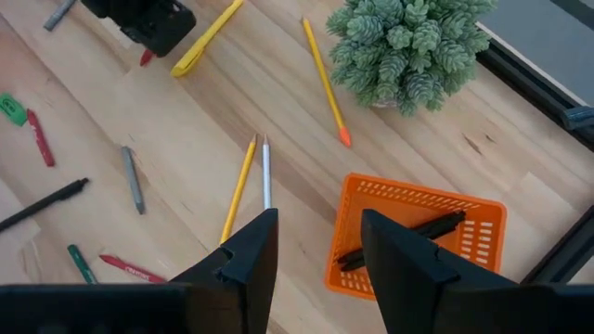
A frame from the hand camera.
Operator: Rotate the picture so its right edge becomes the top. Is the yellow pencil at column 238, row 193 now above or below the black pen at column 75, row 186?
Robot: above
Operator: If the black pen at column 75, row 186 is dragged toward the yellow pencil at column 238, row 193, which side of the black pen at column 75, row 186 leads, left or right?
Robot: right
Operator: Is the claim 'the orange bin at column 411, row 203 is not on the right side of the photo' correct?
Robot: no
